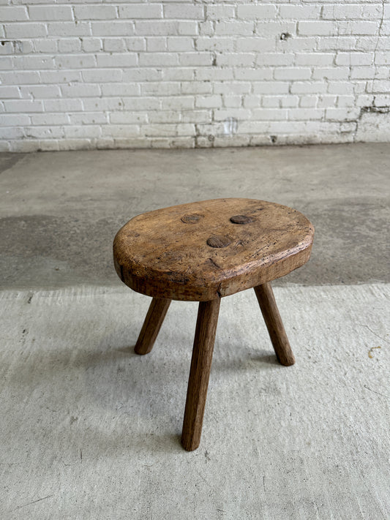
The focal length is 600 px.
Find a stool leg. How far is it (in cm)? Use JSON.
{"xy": [199, 373], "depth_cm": 93.8}
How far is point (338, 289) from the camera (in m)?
1.36
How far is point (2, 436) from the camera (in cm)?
97.7
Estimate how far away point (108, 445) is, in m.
0.96
